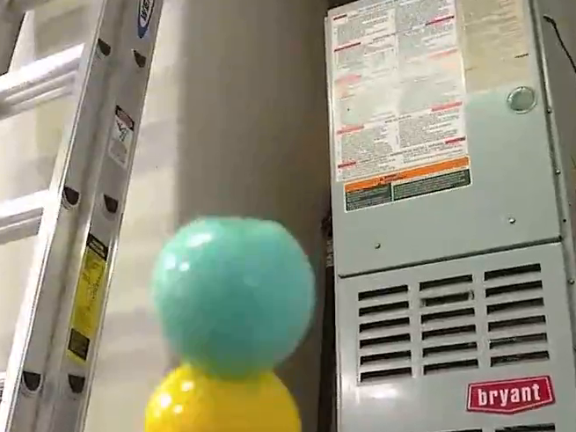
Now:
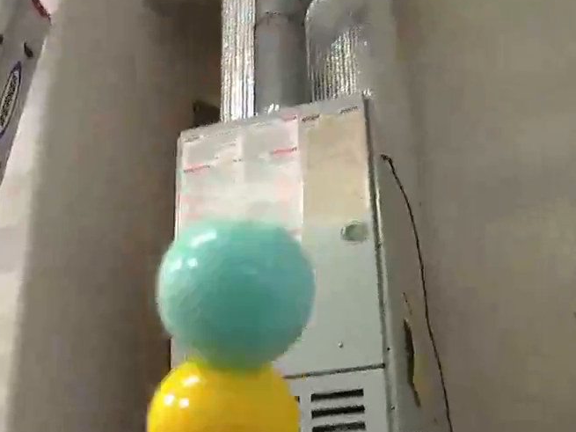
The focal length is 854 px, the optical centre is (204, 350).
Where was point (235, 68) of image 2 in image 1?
out of view
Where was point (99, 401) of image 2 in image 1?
hidden
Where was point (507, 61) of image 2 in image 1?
out of view
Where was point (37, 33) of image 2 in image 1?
out of view
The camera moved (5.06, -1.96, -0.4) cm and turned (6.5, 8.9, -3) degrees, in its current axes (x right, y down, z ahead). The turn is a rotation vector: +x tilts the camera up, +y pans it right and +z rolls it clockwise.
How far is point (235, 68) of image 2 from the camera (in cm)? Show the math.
Same point in image 1: out of view, so can't triangulate
Depth ≈ 181.8 cm
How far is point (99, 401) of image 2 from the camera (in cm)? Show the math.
Same point in image 1: hidden, so can't triangulate
Depth ≈ 172.5 cm
